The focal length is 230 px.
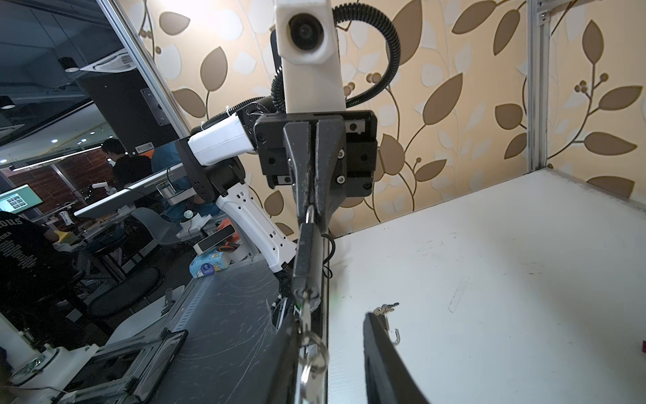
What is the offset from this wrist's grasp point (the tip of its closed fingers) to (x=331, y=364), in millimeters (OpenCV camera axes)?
(1, 257, 347)

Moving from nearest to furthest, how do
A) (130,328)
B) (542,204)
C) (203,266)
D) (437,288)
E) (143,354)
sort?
(437,288)
(542,204)
(143,354)
(203,266)
(130,328)

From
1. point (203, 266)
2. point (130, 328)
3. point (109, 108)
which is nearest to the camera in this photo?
point (109, 108)

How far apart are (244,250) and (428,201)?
0.72m

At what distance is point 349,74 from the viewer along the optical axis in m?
0.66

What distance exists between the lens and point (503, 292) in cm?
43.6

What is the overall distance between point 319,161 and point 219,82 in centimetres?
67.9

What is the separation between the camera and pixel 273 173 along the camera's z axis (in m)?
0.21

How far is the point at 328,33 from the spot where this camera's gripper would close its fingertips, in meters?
0.15

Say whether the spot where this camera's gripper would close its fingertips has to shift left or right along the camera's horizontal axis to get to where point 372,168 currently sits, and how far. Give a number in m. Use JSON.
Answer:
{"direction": "right", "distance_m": 0.038}

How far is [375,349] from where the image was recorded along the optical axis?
72 millimetres

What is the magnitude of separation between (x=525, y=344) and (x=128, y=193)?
3.540 feet

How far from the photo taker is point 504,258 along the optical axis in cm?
49.5

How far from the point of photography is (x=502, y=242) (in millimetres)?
532

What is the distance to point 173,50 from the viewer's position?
2.084 ft

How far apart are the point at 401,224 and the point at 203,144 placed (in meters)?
0.58

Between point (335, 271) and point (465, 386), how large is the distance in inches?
14.53

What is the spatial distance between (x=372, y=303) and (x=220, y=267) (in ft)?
2.08

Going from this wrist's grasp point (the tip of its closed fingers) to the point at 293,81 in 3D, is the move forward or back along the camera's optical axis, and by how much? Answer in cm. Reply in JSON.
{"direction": "forward", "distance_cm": 7.6}

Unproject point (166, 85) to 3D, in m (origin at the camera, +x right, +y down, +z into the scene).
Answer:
(-0.489, -0.309, 0.669)

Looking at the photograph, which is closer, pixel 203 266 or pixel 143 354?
pixel 143 354

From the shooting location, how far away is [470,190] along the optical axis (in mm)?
804

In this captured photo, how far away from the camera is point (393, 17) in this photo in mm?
604

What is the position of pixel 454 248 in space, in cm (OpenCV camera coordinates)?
(30.7, 12.3, 56.9)

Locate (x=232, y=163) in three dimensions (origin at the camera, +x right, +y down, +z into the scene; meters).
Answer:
(-0.210, -0.065, 0.485)

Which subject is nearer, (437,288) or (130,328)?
(437,288)

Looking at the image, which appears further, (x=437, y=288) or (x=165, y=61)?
(x=165, y=61)
